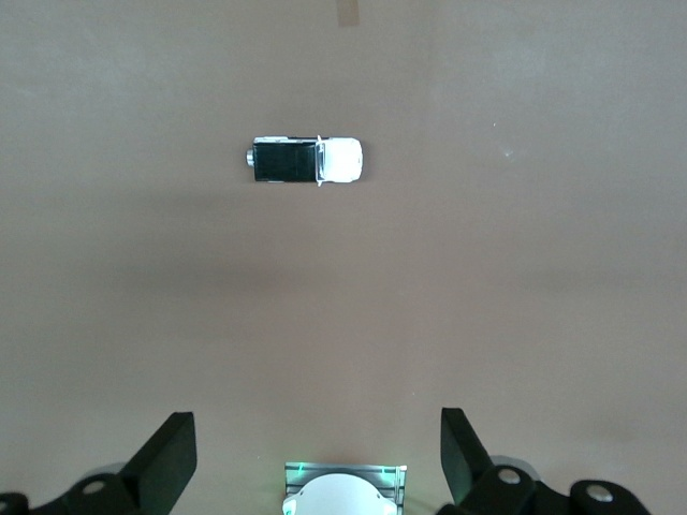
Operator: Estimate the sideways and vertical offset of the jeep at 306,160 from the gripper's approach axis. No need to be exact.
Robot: Shift 4 centimetres left and 15 centimetres up.
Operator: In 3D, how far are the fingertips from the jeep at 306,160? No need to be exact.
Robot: Estimated at 36 centimetres.
